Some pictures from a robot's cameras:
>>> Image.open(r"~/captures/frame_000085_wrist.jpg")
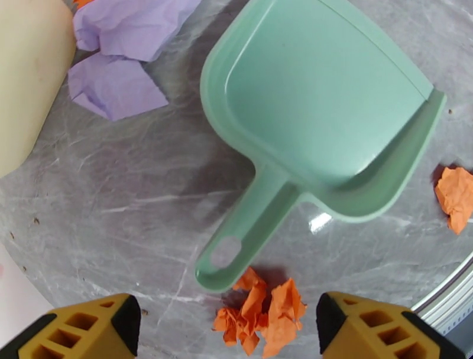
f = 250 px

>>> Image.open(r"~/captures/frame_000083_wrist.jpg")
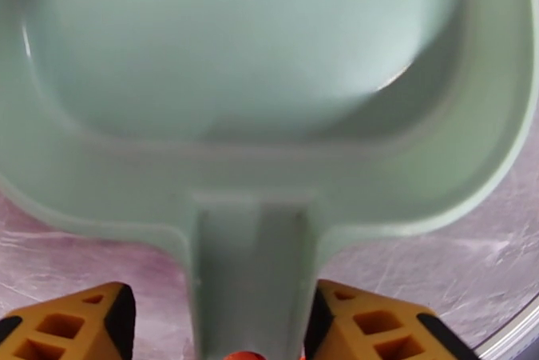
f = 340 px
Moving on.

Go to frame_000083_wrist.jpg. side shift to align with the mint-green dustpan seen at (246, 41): 0.4 cm right.
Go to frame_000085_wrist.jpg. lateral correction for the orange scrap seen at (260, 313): 2.2 cm right.
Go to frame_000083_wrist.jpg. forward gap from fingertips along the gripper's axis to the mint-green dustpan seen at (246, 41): 2.2 cm.
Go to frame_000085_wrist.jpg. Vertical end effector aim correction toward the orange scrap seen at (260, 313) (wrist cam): Down.
